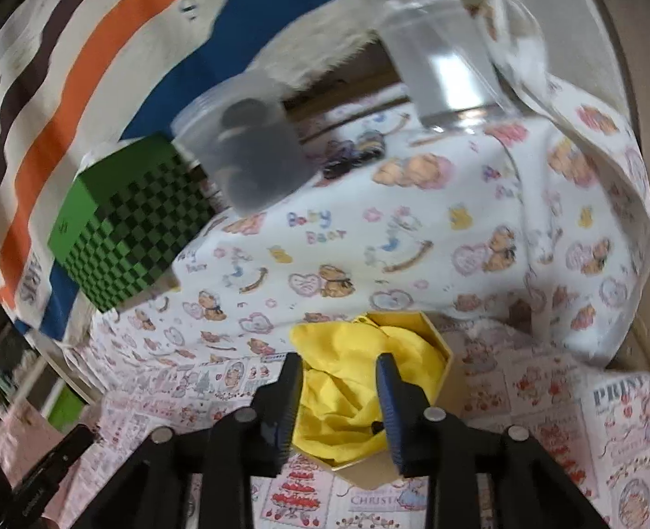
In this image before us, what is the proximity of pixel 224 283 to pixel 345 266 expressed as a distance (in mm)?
114

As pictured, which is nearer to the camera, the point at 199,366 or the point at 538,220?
the point at 538,220

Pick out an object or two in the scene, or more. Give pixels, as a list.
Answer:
- clear pouch (248, 153)

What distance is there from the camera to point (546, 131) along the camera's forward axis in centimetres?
11.9

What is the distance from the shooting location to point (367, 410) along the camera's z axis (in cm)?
16.9

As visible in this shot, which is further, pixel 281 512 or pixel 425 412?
pixel 281 512

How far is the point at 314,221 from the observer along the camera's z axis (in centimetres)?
19.0

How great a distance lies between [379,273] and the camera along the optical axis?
20.2cm

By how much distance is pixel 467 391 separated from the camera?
0.151m

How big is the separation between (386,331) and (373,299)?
0.106ft

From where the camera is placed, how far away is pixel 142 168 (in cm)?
24.2

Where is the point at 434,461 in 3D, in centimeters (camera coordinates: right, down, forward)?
(2.9, 5.2, 5.8)

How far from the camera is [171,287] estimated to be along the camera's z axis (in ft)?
0.868

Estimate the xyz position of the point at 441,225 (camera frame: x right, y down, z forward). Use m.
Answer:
(0.074, -0.026, 0.171)

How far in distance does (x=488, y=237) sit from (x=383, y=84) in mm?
179

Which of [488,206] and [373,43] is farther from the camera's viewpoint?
[373,43]

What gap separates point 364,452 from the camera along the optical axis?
12.3 cm

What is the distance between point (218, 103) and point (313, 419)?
0.221 m
